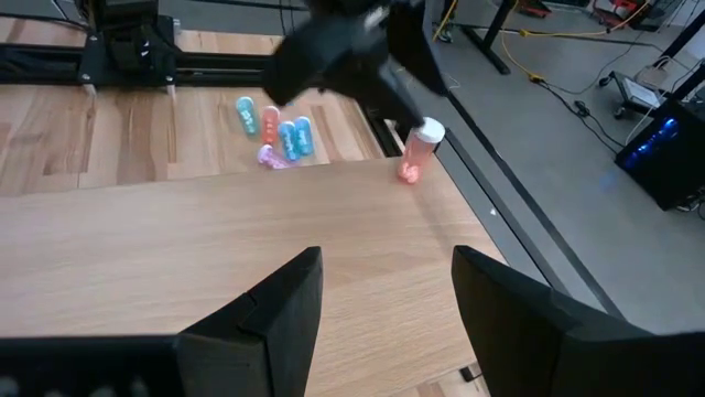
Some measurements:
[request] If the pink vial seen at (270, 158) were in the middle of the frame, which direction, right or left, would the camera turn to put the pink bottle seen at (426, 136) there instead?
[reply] right
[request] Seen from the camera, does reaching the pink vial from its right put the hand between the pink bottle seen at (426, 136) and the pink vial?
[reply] yes
